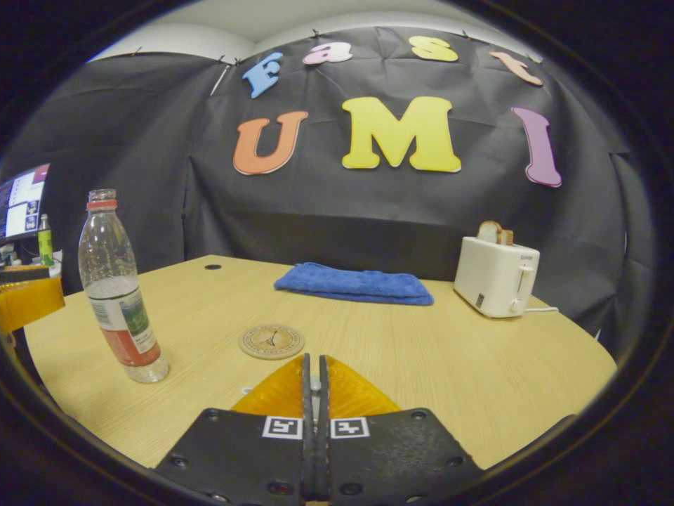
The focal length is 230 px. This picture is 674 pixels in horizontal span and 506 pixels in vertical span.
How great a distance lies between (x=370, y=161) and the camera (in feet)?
2.114

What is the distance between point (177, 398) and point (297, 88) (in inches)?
44.60

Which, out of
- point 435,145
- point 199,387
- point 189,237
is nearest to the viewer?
point 199,387

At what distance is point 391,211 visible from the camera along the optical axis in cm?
63.3

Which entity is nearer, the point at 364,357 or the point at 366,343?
the point at 364,357

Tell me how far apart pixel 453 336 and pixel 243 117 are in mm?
1170

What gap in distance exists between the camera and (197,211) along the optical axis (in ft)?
2.778

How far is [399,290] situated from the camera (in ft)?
1.626

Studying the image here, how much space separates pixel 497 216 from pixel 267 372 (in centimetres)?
67.7

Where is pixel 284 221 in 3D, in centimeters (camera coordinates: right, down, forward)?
(-17.3, -12.2, 73.3)

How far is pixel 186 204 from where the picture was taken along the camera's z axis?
2.726 feet

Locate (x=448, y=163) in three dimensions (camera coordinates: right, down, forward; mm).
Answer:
(331, -295, 553)

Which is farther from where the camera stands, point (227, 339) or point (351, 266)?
point (351, 266)

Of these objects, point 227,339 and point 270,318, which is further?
point 270,318

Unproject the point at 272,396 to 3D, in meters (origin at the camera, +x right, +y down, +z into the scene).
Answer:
(-0.030, 0.079, 0.085)

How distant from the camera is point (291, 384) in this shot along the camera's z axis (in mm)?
99

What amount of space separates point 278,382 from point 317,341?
0.727 feet

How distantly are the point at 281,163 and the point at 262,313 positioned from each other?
1.993ft

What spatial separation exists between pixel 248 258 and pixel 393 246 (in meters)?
0.536

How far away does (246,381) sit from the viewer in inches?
7.87

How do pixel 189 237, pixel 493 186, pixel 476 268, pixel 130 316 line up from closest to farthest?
pixel 130 316 → pixel 476 268 → pixel 493 186 → pixel 189 237

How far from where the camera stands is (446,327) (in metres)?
0.355

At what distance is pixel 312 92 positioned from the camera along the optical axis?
0.695 metres
